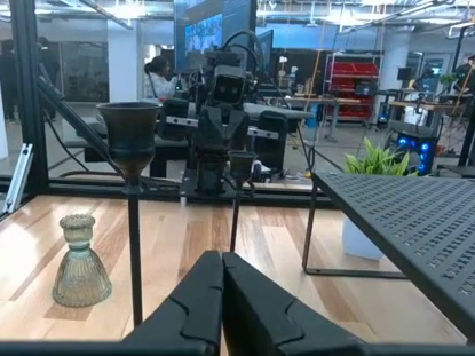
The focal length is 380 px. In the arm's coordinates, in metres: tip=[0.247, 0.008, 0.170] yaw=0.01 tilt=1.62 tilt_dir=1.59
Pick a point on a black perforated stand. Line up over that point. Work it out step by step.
Black perforated stand: pixel (461, 229)
Where the gripper would land: below the picture
Offset right in the picture ≈ 0.211 m
Offset up in the picture ≈ 0.179 m
Picture right, in the arm's axes = (cos(yaw), sin(yaw)) = (cos(0.01), sin(0.01)) = (1.000, 0.010)
Picture up, in the arm's axes = (-sin(yaw), cos(yaw)) = (-0.010, 1.000)
Move = offset right * picture right + offset up * picture up = 0.211 * (1.000, 0.010) + 0.179 * (-0.010, 1.000) = (0.209, 0.181) m
New position = tip + move = (0.247, 0.008) + (0.209, 0.181) = (0.456, 0.189) m
Length of the move = sqrt(0.209^2 + 0.181^2) = 0.276 m
Lined up before the move (within 0.02 m)? 0.276 >= 0.02, so no
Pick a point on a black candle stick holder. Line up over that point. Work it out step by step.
Black candle stick holder: pixel (243, 159)
Where the gripper would land: below the picture
Offset right in the picture ≈ 0.050 m
Offset up in the picture ≈ 0.296 m
Picture right, in the arm's axes = (cos(yaw), sin(yaw)) = (cos(0.01), sin(0.01)) = (1.000, 0.010)
Picture up, in the arm's axes = (-sin(yaw), cos(yaw)) = (-0.010, 1.000)
Move = offset right * picture right + offset up * picture up = 0.050 * (1.000, 0.010) + 0.296 * (-0.010, 1.000) = (0.047, 0.296) m
New position = tip + move = (0.247, 0.008) + (0.047, 0.296) = (0.294, 0.304) m
Length of the move = sqrt(0.047^2 + 0.296^2) = 0.300 m
Lined up before the move (within 0.02 m)? 0.300 >= 0.02, so no
